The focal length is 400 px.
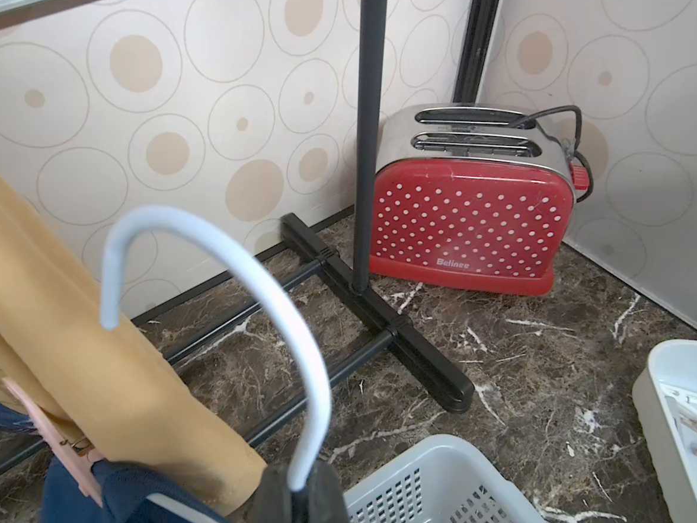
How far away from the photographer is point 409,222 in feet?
1.820

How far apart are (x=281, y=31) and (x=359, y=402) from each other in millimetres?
461

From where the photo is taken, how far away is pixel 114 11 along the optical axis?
1.264 ft

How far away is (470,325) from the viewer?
23.16 inches

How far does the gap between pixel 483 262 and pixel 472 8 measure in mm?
405

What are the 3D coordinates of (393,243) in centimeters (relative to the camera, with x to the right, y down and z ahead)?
(6.1, -2.4, 58.8)

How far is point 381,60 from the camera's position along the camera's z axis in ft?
1.174

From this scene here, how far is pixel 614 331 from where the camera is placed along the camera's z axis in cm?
58.6

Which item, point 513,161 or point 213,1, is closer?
point 213,1

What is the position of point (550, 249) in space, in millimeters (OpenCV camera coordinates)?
(255, -14, 554)

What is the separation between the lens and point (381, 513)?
37.9 centimetres

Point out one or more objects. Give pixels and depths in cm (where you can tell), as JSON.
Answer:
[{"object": "pink clothespin", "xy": [66, 450], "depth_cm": 16.4}, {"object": "white hanger", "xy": [304, 344]}]

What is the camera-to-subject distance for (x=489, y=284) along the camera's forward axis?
0.604 m

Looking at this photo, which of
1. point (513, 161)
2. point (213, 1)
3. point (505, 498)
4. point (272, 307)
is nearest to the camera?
point (272, 307)

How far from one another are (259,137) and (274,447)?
40.2 cm

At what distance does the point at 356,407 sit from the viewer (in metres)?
0.507

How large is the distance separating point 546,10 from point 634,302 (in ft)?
1.361

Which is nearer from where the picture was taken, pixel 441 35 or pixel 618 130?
pixel 618 130
